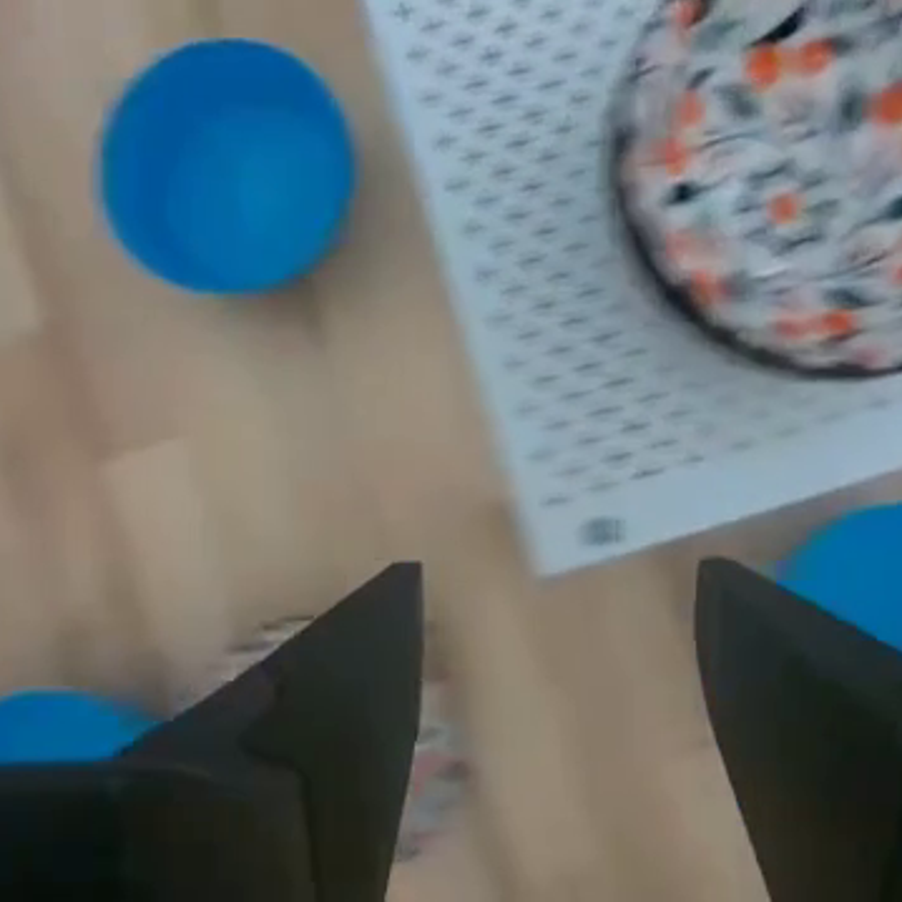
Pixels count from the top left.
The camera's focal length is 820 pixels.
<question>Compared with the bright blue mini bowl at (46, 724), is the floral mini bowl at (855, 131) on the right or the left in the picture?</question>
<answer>right</answer>
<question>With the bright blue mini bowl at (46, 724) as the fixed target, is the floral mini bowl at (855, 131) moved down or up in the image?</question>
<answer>down</answer>
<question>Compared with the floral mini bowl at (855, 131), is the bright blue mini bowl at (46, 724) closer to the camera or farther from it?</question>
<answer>farther</answer>
